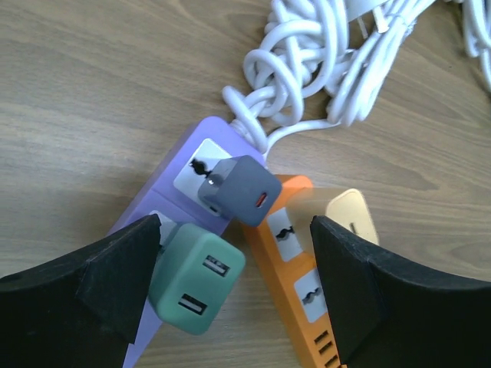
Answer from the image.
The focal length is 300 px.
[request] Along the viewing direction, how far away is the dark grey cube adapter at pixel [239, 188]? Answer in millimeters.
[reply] About 143 millimeters
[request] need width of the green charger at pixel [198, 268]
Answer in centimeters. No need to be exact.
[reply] About 4 centimeters
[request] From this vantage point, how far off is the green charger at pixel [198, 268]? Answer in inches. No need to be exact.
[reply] About 5 inches
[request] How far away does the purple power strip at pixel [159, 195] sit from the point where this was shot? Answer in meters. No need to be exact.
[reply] About 0.15 meters
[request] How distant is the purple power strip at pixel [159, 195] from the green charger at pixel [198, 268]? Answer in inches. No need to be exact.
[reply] About 2 inches
